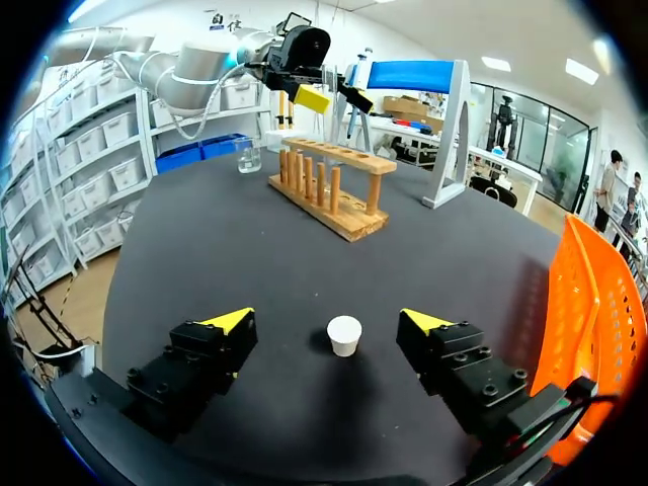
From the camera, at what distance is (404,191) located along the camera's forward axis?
37.8 centimetres

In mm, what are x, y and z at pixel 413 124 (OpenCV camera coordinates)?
(901, -1190, 1905)

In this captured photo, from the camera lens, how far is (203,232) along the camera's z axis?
0.847 ft

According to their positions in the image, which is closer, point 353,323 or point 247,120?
point 353,323

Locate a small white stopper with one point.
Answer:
[345,335]

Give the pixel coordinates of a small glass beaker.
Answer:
[248, 155]

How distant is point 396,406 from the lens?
0.317 ft

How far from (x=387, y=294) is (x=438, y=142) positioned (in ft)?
6.255

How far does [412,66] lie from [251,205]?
1.310 feet

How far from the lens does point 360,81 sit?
1.193 feet

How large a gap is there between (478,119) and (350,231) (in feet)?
20.239

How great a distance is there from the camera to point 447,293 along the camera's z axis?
0.174 metres

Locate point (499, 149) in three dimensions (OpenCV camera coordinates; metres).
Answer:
(1.519, -0.774, 1.319)

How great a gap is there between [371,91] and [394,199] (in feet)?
10.896

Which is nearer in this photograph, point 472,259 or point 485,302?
point 485,302

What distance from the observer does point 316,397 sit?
0.105m

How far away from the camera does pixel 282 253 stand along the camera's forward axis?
8.89 inches

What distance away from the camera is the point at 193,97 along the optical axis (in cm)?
26.8

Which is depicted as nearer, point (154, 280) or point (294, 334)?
point (294, 334)
